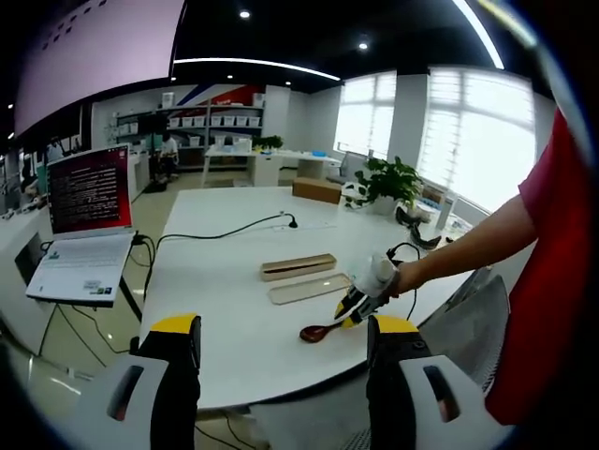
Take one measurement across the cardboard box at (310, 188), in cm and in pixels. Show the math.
Physical size: about 29.4 cm
Endpoints: (293, 185), (340, 194)
Size in the image = sqrt((340 - 293)^2 + (194 - 185)^2) = 48 px
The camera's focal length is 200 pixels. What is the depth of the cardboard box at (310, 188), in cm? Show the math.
Depth = focal length * physical size / size in the image = 200 * 29.4 / 48 = 122.5 cm
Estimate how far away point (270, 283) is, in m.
0.52
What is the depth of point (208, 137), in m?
5.05
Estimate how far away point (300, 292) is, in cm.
50.1
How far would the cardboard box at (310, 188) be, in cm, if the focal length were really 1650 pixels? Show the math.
Depth = focal length * physical size / size in the image = 1650 * 29.4 / 48 = 1010.6 cm
